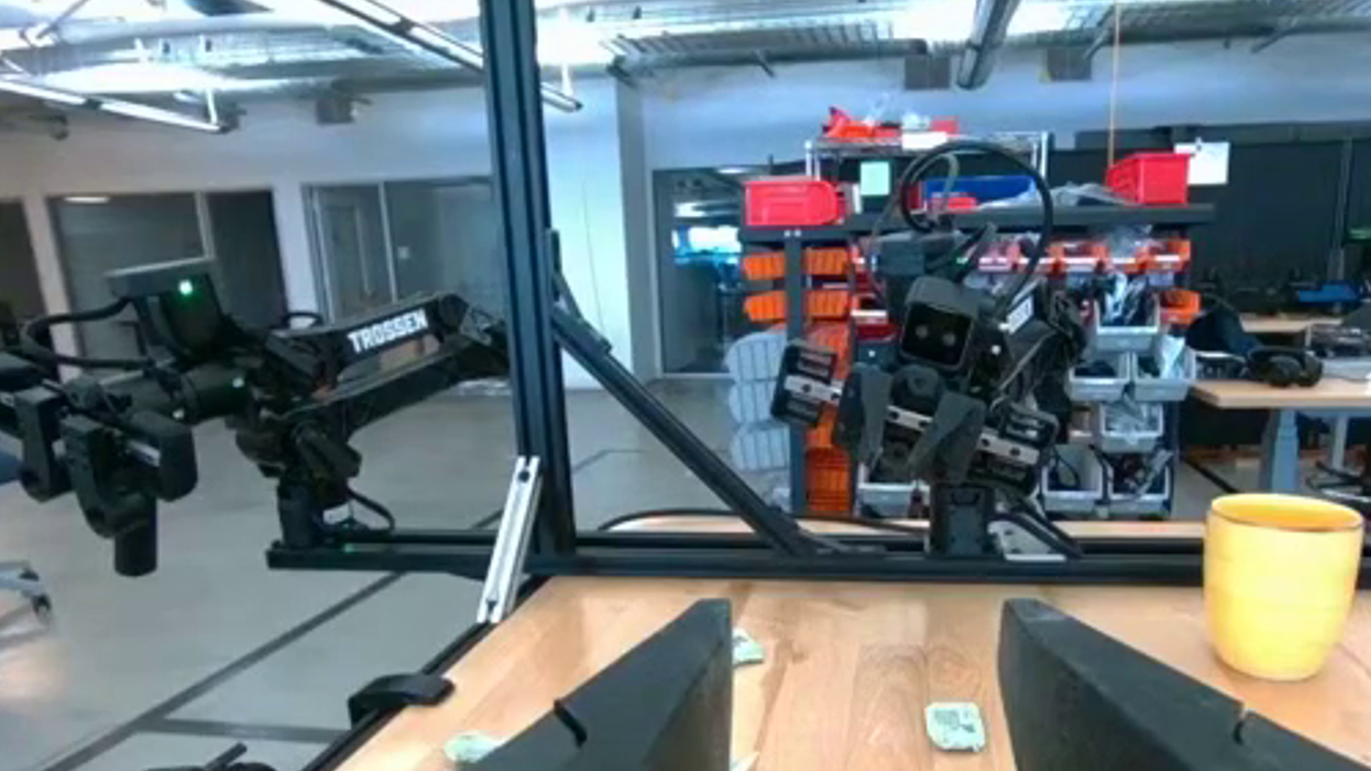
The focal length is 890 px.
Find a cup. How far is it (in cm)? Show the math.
Position in the image: (1281, 536)
Opposite edges: (1283, 495), (1283, 679)
Size in the image = 679 - 495 = 184 px
Actual size ≈ 11.8 cm
Distance = focal length × actual size / size in the image = 890 × 11.8 / 184 = 57.1 cm
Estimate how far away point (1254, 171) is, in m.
4.030
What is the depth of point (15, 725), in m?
2.382
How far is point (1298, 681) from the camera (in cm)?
54.8
